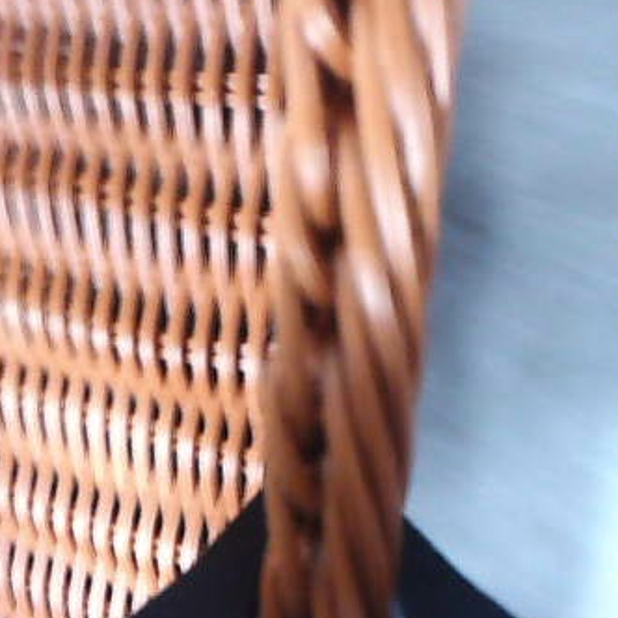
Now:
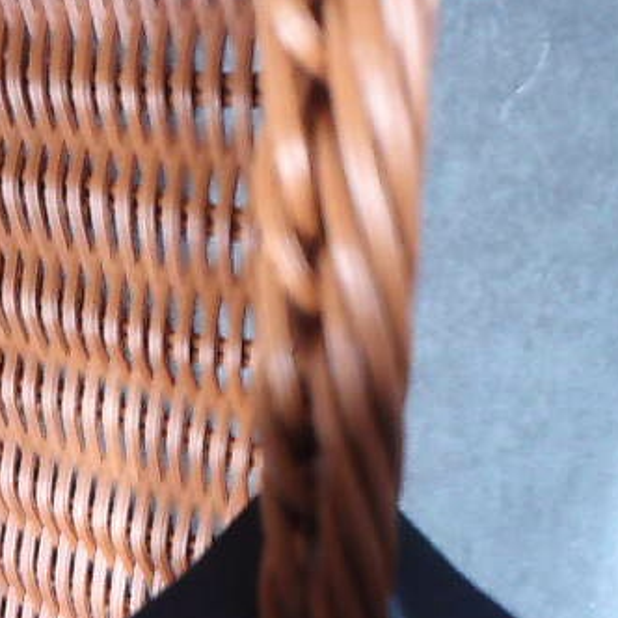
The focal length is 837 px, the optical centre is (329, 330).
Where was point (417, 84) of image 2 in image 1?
moved
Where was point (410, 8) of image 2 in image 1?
moved
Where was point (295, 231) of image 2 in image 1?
moved
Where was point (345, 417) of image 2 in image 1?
moved
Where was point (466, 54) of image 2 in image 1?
out of view
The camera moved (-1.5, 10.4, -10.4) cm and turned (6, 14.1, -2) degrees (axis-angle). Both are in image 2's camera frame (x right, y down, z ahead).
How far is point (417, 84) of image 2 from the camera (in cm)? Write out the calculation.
Same point in image 1: it moved, so can't triangulate
Estimated depth ≈ 7.3 cm
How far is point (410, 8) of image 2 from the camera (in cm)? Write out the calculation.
Same point in image 1: it moved, so can't triangulate
Estimated depth ≈ 7.1 cm
